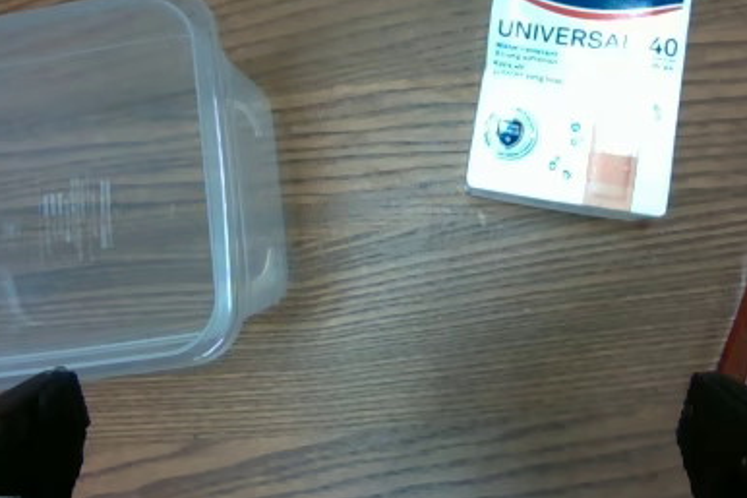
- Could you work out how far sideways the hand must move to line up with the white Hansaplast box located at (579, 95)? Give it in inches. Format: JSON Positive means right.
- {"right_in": 3.3}
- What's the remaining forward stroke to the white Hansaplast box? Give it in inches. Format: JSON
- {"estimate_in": 6.9}
